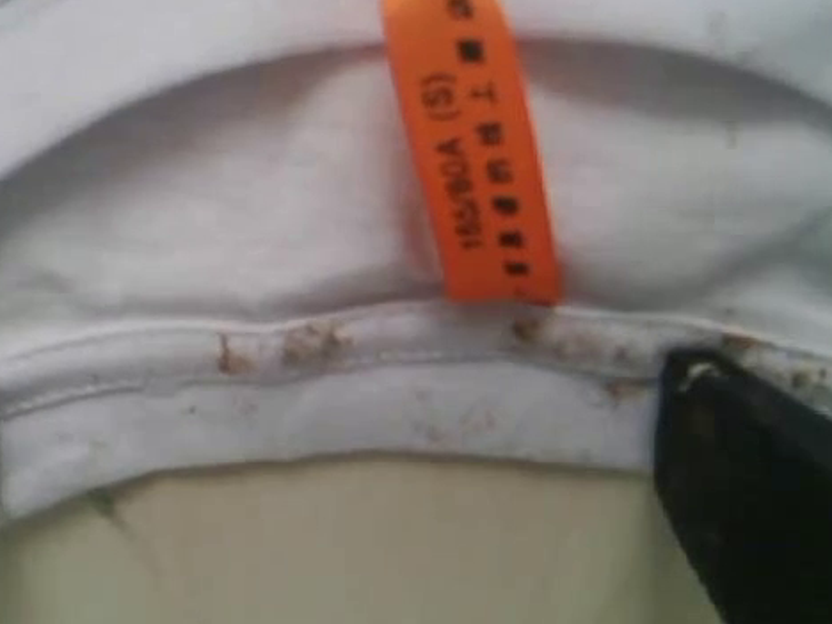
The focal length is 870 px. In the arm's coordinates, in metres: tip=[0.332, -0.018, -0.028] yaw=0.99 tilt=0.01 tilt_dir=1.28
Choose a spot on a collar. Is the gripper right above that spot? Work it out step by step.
Collar: at (283, 377)
Spot straight below the gripper: (325, 430)
Offset right in the image ≈ -0.006 m
Offset up in the image ≈ 0.011 m
Image right, in the arm's axes = (cos(yaw), sin(yaw)) = (cos(0.99), sin(0.99)) = (0.549, 0.836)
Image up, in the arm's axes = (-sin(yaw), cos(yaw)) = (-0.836, 0.549)
Move = offset right × image right + offset up × image up = -0.006 × (0.549, 0.836) + 0.011 × (-0.836, 0.549) = (-0.012, 0.001) m
Goal = tip + move = (0.332, -0.018) + (-0.012, 0.001) = (0.320, -0.017) m
Length of the move = √((-0.012)² + 0.001²) = 0.012 m
Lined up (within 0.02 m)? 0.012 < 0.02, so yes
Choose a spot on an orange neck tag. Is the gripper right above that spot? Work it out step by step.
Orange neck tag: at (468, 128)
Spot straight below the gripper: (325, 430)
Offset right in the image ≈ 0.014 m
Offset up in the image ≈ 0.046 m
Image right, in the arm's axes = (cos(yaw), sin(yaw)) = (cos(0.99), sin(0.99)) = (0.549, 0.836)
Image up, in the arm's axes = (-sin(yaw), cos(yaw)) = (-0.836, 0.549)
Move = offset right × image right + offset up × image up = 0.014 × (0.549, 0.836) + 0.046 × (-0.836, 0.549) = (-0.031, 0.037) m
Goal = tip + move = (0.332, -0.018) + (-0.031, 0.037) = (0.301, 0.019) m
Length of the move = √((-0.031)² + 0.037²) = 0.048 m
Lined up (within 0.02 m)? 0.048 ≥ 0.02, so no
